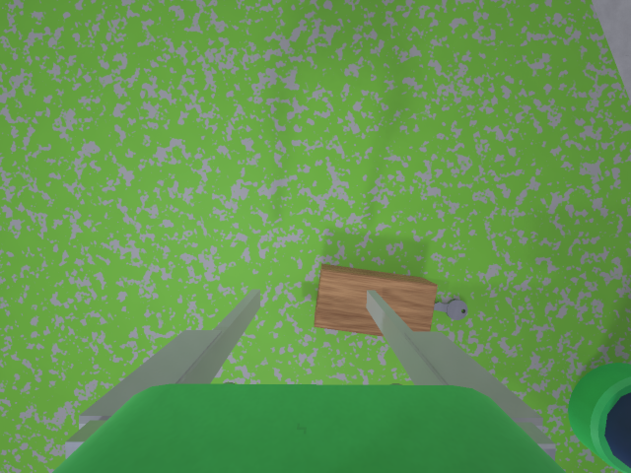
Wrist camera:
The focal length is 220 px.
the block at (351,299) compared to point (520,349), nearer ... the block at (351,299)
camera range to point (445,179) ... 20.1 cm
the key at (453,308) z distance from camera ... 20.2 cm
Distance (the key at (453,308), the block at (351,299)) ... 10.2 cm
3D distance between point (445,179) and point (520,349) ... 17.3 cm
